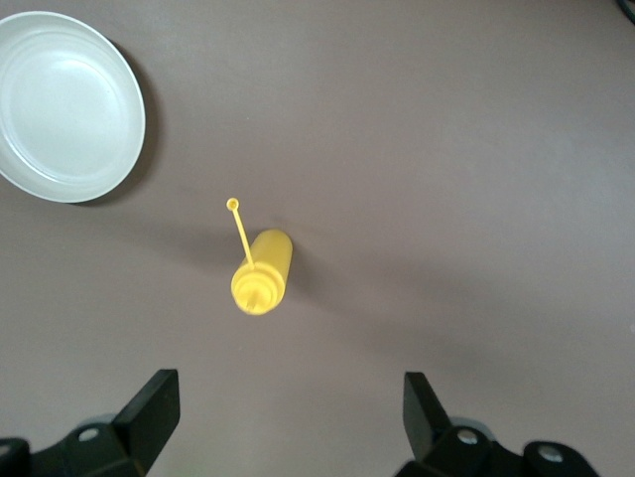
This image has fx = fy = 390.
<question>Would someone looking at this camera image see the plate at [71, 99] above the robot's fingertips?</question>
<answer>Yep.</answer>
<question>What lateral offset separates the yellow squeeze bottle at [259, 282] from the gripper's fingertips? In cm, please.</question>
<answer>Left: 3.9 centimeters.</answer>
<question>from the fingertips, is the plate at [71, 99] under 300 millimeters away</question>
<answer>Nope.</answer>
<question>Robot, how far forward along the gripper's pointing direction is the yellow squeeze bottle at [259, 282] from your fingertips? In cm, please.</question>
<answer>~16.6 centimeters.</answer>
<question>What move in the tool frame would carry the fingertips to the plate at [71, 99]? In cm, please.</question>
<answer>Left: 26.9 centimeters, up: 18.7 centimeters, forward: 29.6 centimeters.</answer>
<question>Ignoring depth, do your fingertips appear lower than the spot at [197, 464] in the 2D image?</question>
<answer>Nope.</answer>
